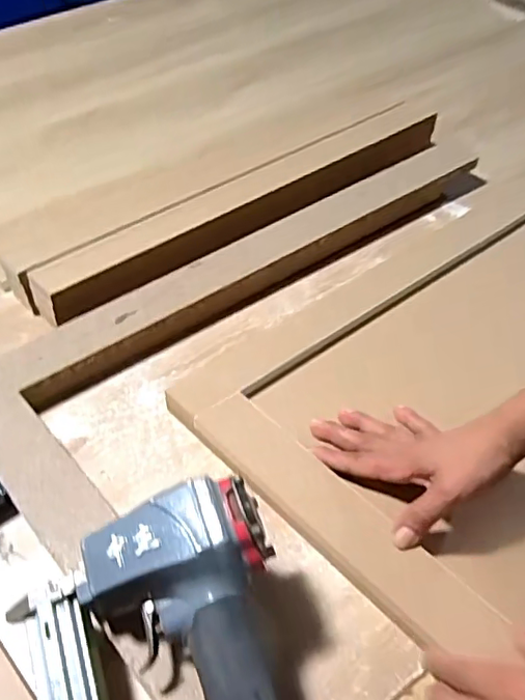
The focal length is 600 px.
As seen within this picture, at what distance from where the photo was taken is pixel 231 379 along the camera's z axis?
0.540m

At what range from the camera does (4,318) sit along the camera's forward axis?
2.049 ft

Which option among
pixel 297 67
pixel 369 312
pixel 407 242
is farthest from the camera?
pixel 297 67

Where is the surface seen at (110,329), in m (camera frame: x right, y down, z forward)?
(-0.141, -0.013, 0.580)

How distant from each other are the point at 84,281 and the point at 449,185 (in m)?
0.449

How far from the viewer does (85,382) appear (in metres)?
0.559

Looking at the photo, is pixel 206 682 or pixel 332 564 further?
pixel 332 564

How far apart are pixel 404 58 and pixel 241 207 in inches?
21.55

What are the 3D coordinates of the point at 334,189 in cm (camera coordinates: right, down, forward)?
(7.8, -16.3, 75.0)

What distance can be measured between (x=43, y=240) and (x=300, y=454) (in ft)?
1.249

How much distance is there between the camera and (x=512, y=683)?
1.003 ft

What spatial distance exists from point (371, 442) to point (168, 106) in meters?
0.696

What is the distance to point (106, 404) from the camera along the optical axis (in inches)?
21.42

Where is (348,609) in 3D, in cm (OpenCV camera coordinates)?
(6.2, 18.5, 40.3)

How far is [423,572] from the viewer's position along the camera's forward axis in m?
0.410

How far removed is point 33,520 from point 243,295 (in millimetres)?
317

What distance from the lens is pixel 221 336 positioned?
616mm

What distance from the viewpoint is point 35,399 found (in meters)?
0.532

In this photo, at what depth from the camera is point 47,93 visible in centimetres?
100.6

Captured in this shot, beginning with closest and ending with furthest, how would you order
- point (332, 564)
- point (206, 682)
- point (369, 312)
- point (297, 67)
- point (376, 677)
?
point (206, 682), point (376, 677), point (332, 564), point (369, 312), point (297, 67)

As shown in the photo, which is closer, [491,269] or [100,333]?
[100,333]

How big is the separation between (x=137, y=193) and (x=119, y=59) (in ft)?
1.370
